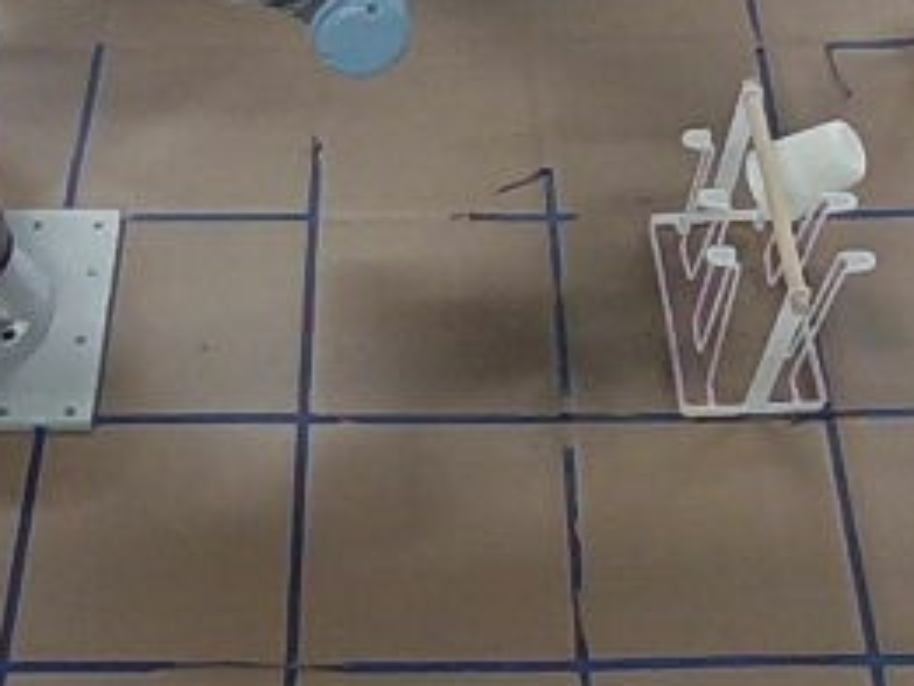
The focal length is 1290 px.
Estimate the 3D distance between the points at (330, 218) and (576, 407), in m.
0.326
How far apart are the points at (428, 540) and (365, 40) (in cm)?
41.3
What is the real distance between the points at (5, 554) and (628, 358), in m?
0.588
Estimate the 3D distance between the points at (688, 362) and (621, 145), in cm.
28.3
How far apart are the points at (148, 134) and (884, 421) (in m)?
0.790
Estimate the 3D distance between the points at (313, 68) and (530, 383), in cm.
46.5
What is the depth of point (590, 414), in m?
1.180
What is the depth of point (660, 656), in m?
1.061
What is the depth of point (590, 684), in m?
1.053
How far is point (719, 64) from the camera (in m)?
1.397
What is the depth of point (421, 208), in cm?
130.2
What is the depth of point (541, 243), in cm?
127.9
